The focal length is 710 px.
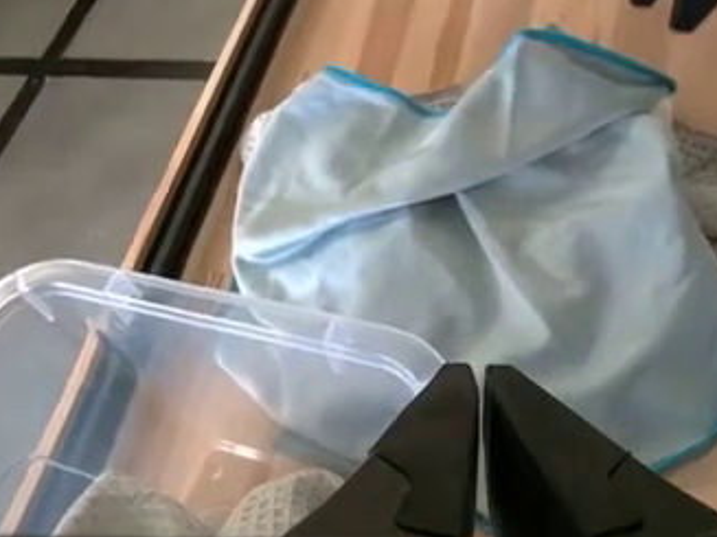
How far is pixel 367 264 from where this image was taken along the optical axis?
351 mm

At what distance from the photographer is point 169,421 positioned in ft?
1.293

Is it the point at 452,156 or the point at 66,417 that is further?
the point at 66,417

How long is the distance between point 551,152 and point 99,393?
27.4 centimetres

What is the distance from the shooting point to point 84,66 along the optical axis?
2091 mm

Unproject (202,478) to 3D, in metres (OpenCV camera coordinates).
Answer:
(-0.079, 0.108, 0.371)

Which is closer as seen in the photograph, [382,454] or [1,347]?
[382,454]

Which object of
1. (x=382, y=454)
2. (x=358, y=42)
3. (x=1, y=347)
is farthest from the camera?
(x=358, y=42)

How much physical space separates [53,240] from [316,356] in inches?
65.96

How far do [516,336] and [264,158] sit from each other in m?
0.181

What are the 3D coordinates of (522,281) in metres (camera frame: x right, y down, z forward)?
(0.078, 0.006, 0.329)

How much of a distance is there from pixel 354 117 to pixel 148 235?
5.75 inches

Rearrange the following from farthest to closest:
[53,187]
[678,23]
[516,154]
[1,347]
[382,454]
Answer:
[53,187] > [516,154] > [678,23] > [1,347] > [382,454]

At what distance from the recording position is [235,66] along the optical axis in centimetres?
51.5

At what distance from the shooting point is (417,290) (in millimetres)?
353

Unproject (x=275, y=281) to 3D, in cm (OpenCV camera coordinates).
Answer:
(-4.4, 0.7, 39.3)

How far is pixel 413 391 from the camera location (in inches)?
8.45

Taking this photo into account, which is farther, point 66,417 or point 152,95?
point 152,95

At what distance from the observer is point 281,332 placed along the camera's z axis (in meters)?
0.230

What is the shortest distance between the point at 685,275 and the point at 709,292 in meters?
0.015

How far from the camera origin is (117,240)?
1689mm

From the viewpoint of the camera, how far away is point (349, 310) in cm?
36.4

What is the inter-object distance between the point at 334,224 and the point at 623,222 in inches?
5.57
